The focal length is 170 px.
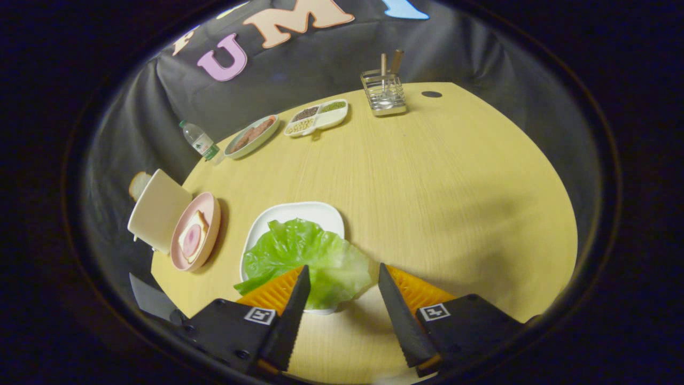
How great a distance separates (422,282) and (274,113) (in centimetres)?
87.6

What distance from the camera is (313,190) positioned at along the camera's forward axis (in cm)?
25.9

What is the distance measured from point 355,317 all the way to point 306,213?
0.16 metres

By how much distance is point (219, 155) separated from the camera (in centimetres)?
48.0

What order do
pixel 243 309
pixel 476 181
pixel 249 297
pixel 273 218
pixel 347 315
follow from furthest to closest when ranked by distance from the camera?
1. pixel 273 218
2. pixel 476 181
3. pixel 347 315
4. pixel 249 297
5. pixel 243 309

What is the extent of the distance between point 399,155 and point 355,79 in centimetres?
53.6

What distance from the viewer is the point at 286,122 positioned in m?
0.49

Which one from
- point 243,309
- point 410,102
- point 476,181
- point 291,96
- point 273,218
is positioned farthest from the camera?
point 291,96

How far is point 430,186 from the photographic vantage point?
0.21 m

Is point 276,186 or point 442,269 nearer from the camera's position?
point 442,269

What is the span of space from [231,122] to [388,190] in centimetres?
91.6

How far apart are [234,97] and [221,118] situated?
0.16m

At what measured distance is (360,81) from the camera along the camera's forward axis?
0.53m

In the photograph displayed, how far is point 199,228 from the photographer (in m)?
0.26

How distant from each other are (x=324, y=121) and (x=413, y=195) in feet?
0.97

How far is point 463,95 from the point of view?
1.180 feet

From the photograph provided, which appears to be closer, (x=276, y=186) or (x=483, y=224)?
(x=483, y=224)

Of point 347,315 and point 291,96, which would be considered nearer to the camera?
point 347,315

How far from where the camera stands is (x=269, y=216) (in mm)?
244

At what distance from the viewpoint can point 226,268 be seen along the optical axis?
0.21m

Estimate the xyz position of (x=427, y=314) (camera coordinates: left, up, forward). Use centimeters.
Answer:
(-3.9, -6.4, 6.1)

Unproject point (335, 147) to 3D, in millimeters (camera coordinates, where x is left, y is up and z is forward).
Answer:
(21, 111, 315)

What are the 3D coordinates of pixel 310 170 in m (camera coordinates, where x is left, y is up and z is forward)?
(0.062, 0.057, 0.293)
